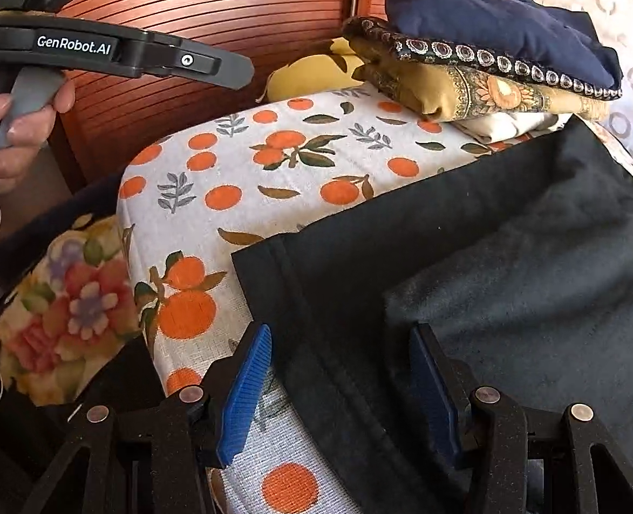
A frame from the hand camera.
[INFO] the surface at (63, 353) z distance from camera: 31.8 cm
[INFO] the surface at (402, 333) distance from the floral blanket near (67, 305): 44.2 cm
[INFO] shallower of the surface at (627, 259) and the floral blanket near (67, 305): the surface at (627, 259)
[INFO] the surface at (537, 33) depth estimate: 21.7 cm
[INFO] the surface at (402, 333) distance to camera: 12.4 cm
[INFO] deeper object, the surface at (552, 89) vs the surface at (547, 401): the surface at (552, 89)
[INFO] estimated depth of the surface at (426, 512): 8.5 cm
